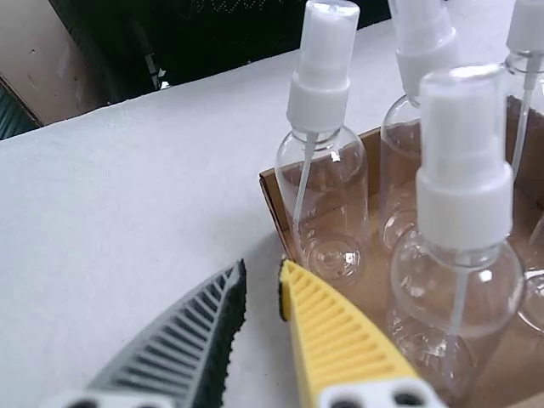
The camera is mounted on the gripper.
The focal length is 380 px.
> What depth would a depth sensor at the camera report for the spot at [448, 48], in cm? Use a full sentence.
The spot at [448, 48] lies at roughly 13.8 cm from the camera.
> closer one? the spot at [21, 75] / the spot at [269, 61]
Use a full sentence.
The nearer to the camera, of the spot at [21, 75] and the spot at [269, 61], is the spot at [269, 61].
> What's the depth of the spot at [95, 150] in this frame, in cm? Use a full sentence.
Seen from the camera, the spot at [95, 150] lies at a depth of 35.7 cm.
